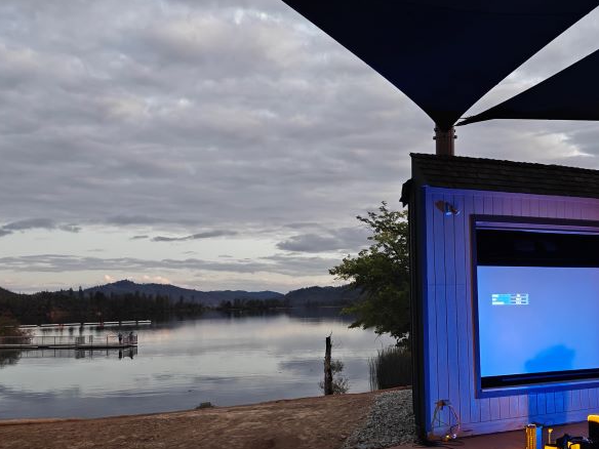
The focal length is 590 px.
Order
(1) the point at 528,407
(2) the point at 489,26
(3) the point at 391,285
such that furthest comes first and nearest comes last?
(3) the point at 391,285 > (1) the point at 528,407 > (2) the point at 489,26

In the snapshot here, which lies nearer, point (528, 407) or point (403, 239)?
point (528, 407)

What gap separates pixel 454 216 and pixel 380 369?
1378 cm

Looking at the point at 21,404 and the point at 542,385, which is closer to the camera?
the point at 542,385

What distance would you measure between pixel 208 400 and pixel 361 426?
1730 cm

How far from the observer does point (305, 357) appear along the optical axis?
4922 cm

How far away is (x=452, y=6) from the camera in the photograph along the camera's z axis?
723 centimetres

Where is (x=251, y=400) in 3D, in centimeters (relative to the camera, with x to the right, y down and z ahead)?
(-201, 754, 2473)

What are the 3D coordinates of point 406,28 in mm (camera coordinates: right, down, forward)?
(1421, -2541, 7905)

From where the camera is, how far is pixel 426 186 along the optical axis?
29.2 ft

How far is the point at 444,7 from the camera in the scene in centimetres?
727

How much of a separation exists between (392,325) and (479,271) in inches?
527

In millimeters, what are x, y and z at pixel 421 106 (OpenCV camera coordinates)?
(2202, -2098, 10693)

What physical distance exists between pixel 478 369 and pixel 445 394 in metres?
0.73

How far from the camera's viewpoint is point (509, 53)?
8539 millimetres

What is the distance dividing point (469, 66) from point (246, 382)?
26.6m

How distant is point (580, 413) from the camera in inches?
372

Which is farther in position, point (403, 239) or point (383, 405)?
point (403, 239)

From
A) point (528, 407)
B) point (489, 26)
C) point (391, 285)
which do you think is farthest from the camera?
point (391, 285)

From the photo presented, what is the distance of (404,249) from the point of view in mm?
22866

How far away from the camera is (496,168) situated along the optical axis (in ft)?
31.2

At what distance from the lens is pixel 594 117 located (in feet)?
36.2

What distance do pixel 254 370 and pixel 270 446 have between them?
3229cm
